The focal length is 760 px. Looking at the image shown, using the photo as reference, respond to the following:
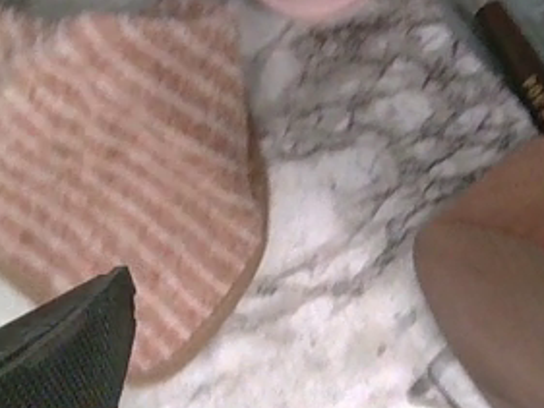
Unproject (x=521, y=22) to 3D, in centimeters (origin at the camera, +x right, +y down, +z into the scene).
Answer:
(13.4, -9.8, 39.6)

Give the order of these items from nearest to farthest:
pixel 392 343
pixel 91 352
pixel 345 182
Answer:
pixel 91 352
pixel 392 343
pixel 345 182

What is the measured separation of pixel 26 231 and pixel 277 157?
0.12 metres

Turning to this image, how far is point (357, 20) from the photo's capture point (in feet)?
1.34

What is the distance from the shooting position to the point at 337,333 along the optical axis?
0.36 metres

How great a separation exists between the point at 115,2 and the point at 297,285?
186mm

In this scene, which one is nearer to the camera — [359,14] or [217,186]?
[217,186]

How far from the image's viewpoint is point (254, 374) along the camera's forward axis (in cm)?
36.2

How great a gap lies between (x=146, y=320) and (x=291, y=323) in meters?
0.07

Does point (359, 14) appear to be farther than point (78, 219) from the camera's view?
Yes

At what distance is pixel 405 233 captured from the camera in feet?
1.23

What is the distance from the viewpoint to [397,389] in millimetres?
353

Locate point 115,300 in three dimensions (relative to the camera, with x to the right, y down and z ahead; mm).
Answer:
(-28, 17, 141)

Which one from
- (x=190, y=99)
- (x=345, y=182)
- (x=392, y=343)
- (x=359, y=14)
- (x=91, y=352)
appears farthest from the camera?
(x=359, y=14)

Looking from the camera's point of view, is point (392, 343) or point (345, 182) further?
point (345, 182)

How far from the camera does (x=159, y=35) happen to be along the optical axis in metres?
0.32

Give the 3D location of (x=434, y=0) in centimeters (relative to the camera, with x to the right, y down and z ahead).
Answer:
(8.9, -11.1, 40.9)

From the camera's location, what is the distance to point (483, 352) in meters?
0.28

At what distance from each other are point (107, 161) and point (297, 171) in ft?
0.30

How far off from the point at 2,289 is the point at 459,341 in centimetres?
22.4

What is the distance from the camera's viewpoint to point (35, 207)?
369 mm

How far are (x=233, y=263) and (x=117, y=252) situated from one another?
56 mm

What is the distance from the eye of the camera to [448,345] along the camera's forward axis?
326 millimetres
